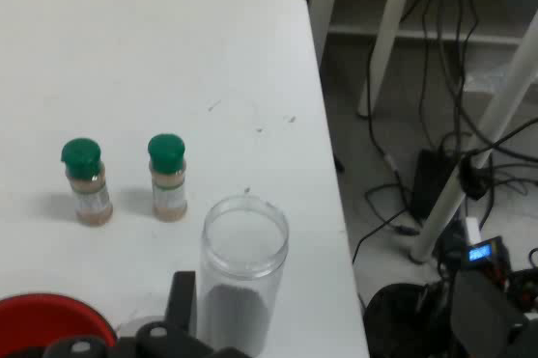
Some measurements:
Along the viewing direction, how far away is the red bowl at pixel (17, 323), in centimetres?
Approximately 51 centimetres.

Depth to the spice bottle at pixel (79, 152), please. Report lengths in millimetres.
About 547 millimetres.

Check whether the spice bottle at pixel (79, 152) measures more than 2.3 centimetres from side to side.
Yes.

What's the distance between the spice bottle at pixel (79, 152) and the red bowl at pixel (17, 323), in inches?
Approximately 6 inches.

